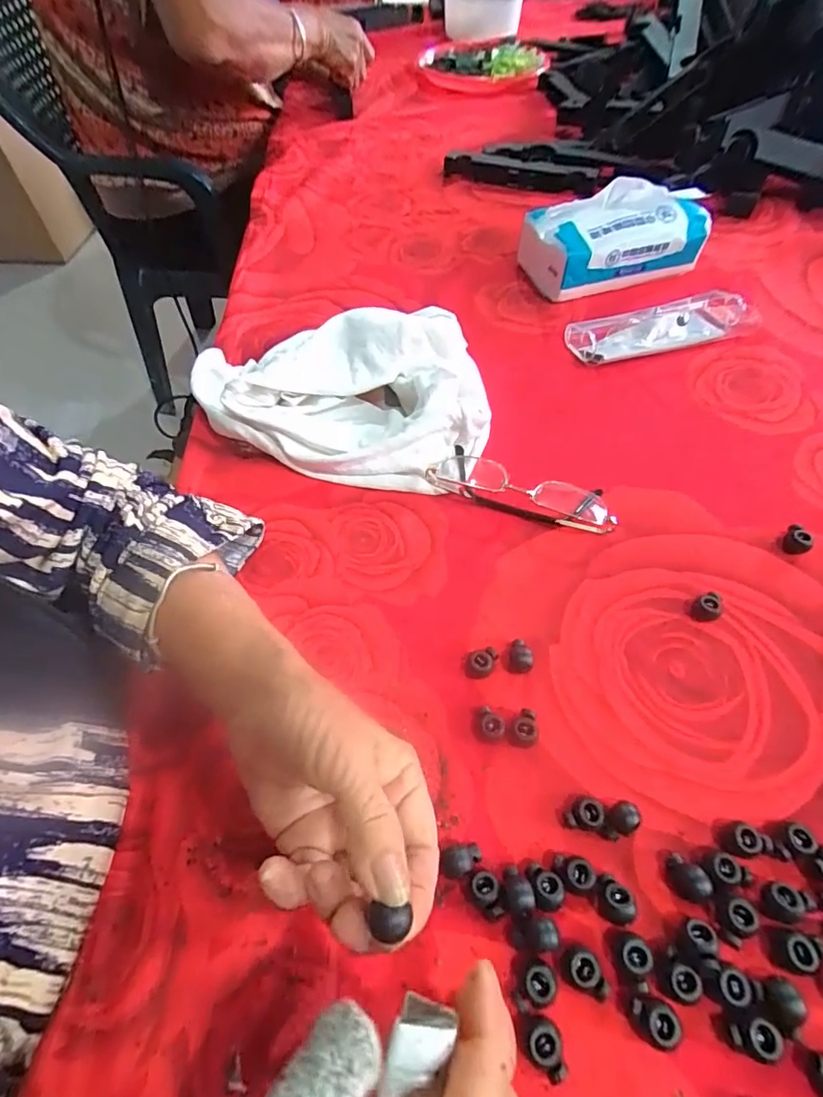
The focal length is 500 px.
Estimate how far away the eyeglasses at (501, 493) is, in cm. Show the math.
Edges: (429, 467), (616, 528)
Physical size ~ 14.0 cm
Size in pixels = sqrt((616 - 429)**2 + (528 - 467)**2) = 197 px
Distance from the camera = focal length * physical size / size in pixels = 500 * 14.0 / 197 = 35.5 cm
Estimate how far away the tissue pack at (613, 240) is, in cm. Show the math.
Edges: (516, 260), (709, 212)
Physical size ~ 19.6 cm
Size in pixels = sqrt((709 - 516)**2 + (260 - 212)**2) = 199 px
Distance from the camera = focal length * physical size / size in pixels = 500 * 19.6 / 199 = 49.2 cm
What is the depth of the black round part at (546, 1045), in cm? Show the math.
Edges: (539, 1014), (551, 1083)
Physical size ~ 2.7 cm
Size in pixels = sqrt((551 - 539)**2 + (1083 - 1014)**2) = 70 px
Distance from the camera = focal length * physical size / size in pixels = 500 * 2.7 / 70 = 19.3 cm
